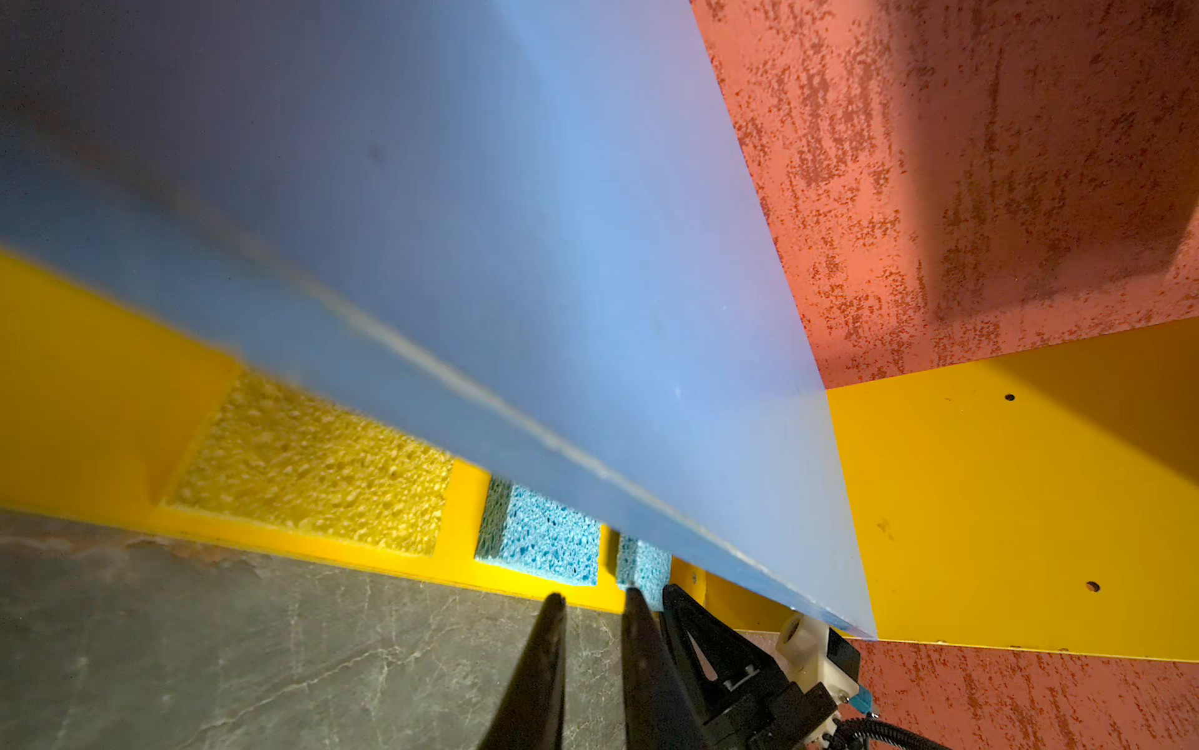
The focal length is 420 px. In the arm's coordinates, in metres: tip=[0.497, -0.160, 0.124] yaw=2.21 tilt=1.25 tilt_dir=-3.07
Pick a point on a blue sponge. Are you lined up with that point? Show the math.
Blue sponge: pixel (539, 537)
Where the gripper would land, going straight down: (330, 606)
Gap right in the picture: about 0.075 m
Gap up in the picture: about 0.027 m
Picture right, in the arm's axes = (cos(yaw), sin(yaw)) = (cos(2.21), sin(2.21)) = (-0.597, 0.803)
Picture up, in the arm's axes = (-sin(yaw), cos(yaw)) = (-0.803, -0.597)
Move = gap right * picture right + gap up * picture up = 0.075 * (-0.597, 0.803) + 0.027 * (-0.803, -0.597) = (-0.066, 0.044) m
Target = tip + move = (0.497, -0.160) + (-0.066, 0.044) = (0.431, -0.116) m
Length of the move = sqrt((-0.066)^2 + 0.044^2) = 0.079 m
Lined up (within 0.02 m)? 0.079 >= 0.02, so no
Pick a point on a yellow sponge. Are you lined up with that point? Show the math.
Yellow sponge: pixel (297, 464)
Where the gripper would land, going straight down: (330, 606)
Gap right in the picture: about -0.035 m
Gap up in the picture: about 0.036 m
Picture right, in the arm's axes = (cos(yaw), sin(yaw)) = (cos(2.21), sin(2.21)) = (-0.597, 0.803)
Picture up, in the arm's axes = (-sin(yaw), cos(yaw)) = (-0.803, -0.597)
Move = gap right * picture right + gap up * picture up = -0.035 * (-0.597, 0.803) + 0.036 * (-0.803, -0.597) = (-0.008, -0.050) m
Target = tip + move = (0.497, -0.160) + (-0.008, -0.050) = (0.489, -0.210) m
Length of the move = sqrt((-0.008)^2 + (-0.050)^2) = 0.051 m
Lined up (within 0.02 m)? 0.051 >= 0.02, so no
